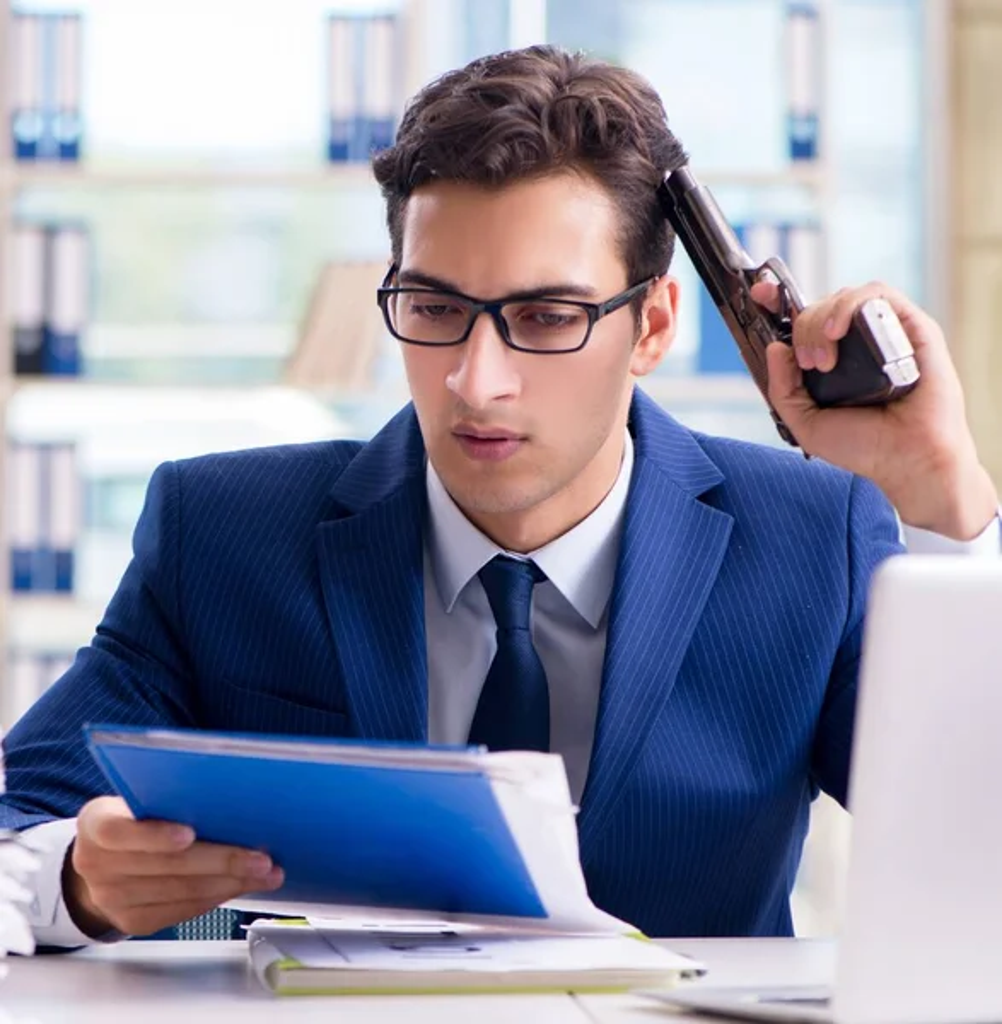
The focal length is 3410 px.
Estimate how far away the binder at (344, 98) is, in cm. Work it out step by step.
Edge pixels: (343, 15), (343, 163)
Real size ≈ 29.9 cm
Size in pixels = 163 - 15 = 148 px
Distance = focal length * real size / size in pixels = 3410 * 29.9 / 148 = 688.9 cm
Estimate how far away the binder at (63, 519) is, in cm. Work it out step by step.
Edge pixels: (66, 444), (61, 593)
Real size ≈ 29.8 cm
Size in pixels = sqrt((66 - 61)^2 + (593 - 444)^2) = 149 px
Distance = focal length * real size / size in pixels = 3410 * 29.8 / 149 = 682.0 cm
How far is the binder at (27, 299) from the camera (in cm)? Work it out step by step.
Edge pixels: (29, 223), (26, 375)
Real size ≈ 30.2 cm
Size in pixels = sqrt((29 - 26)^2 + (375 - 223)^2) = 152 px
Distance = focal length * real size / size in pixels = 3410 * 30.2 / 152 = 677.5 cm
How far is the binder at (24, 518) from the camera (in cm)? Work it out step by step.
Edge pixels: (24, 444), (24, 592)
Real size ≈ 29.4 cm
Size in pixels = 592 - 444 = 148 px
Distance = focal length * real size / size in pixels = 3410 * 29.4 / 148 = 677.4 cm
